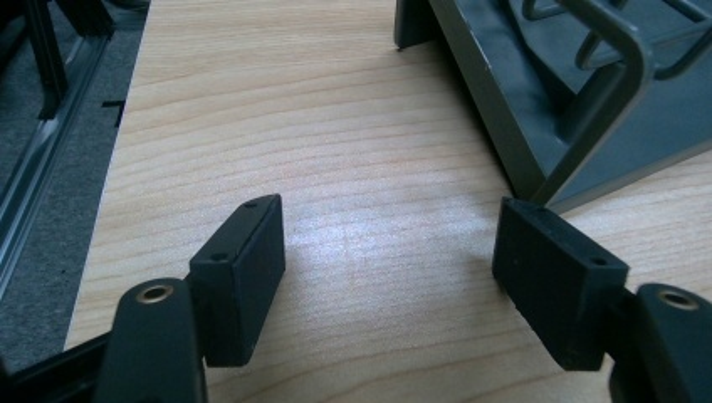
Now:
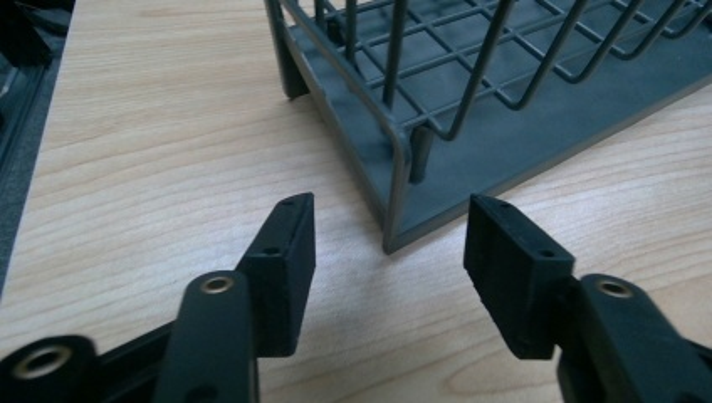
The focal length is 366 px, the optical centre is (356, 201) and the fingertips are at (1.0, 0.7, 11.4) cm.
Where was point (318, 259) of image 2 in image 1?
[442, 228]
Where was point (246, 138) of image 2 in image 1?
[351, 87]
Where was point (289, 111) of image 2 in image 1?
[399, 62]
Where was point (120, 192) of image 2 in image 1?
[214, 134]
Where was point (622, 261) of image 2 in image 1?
out of view
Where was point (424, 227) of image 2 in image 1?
[580, 197]
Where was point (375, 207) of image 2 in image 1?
[513, 171]
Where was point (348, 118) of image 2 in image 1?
[497, 58]
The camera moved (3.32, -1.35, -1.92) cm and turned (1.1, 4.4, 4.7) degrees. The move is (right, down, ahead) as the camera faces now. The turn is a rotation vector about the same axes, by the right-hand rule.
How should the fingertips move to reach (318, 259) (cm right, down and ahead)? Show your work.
In image 1: (442, 228)
Lens distortion: small
Corrected for the turn = (442, 228) rotated by (-1.1, -4.4, -4.7) degrees = (415, 229)
Disparity in x = 415 - 318 = 97 px
Pixels from centre = 415 - 356 = 59 px
Depth = (focal length * move right - pixels from centre * move ahead) / disparity = (366 * 3.32 - 59 * (-1.92)) / 97 = (1215.12 - (-113.28)) / 97 = 1328.4 / 97 = 13.7 cm
Right of the camera = (x - centre x) * depth / focal length = (318 - 356) * 13.7 / 366 = -1.4 cm
Down from the camera = (y - centre y) * depth / focal length = (259 - 201) * 13.7 / 366 = 2.2 cm
Offset = (right, down, depth) - fingertips = (-1.4, 2.2, 13.7) - (1.0, 0.7, 11.4) = (-2.4, 1.5, 2.3) cm
Between the fingers? no
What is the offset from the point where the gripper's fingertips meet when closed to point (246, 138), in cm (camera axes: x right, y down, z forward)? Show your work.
In image 1: (351, 87)
Lens distortion: small
Corrected for the turn = (351, 87) rotated by (-1.1, -4.4, -4.7) degrees = (314, 96)
Disparity in x = 314 - 246 = 68 px
Pixels from centre = 314 - 356 = -42 px
Depth = (focal length * move right - pixels from centre * move ahead) / disparity = (366 * 3.32 - (-42) * (-1.92)) / 68 = (1215.12 - 80.64) / 68 = 1134.48 / 68 = 16.7 cm
Right of the camera = (x - centre x) * depth / focal length = (246 - 356) * 16.7 / 366 = -5.0 cm
Down from the camera = (y - centre y) * depth / focal length = (138 - 201) * 16.7 / 366 = -2.9 cm
Offset = (right, down, depth) - fingertips = (-5.0, -2.9, 16.7) - (1.0, 0.7, 11.4) = (-6.0, -3.6, 5.3) cm
Between the fingers? no
